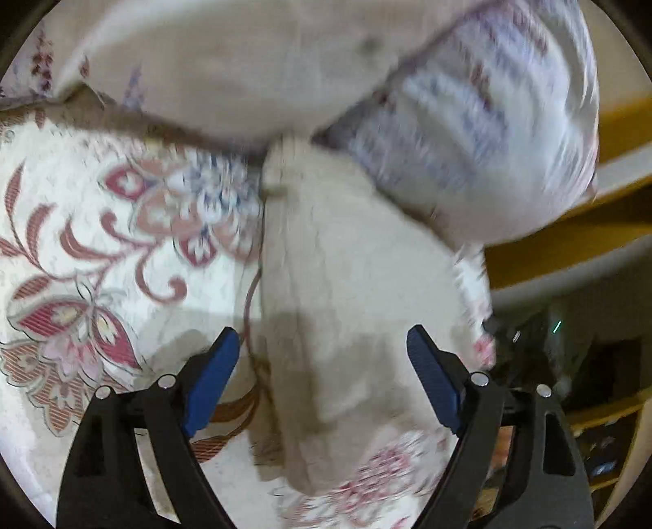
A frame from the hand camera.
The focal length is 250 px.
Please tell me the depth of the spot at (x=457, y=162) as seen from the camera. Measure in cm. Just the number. 21
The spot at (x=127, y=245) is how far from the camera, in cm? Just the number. 11
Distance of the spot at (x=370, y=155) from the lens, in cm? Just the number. 22
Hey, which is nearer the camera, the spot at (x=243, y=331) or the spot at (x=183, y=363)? spot at (x=183, y=363)
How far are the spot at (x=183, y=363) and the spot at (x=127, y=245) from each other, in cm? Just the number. 7
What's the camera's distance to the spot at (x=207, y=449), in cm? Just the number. 10
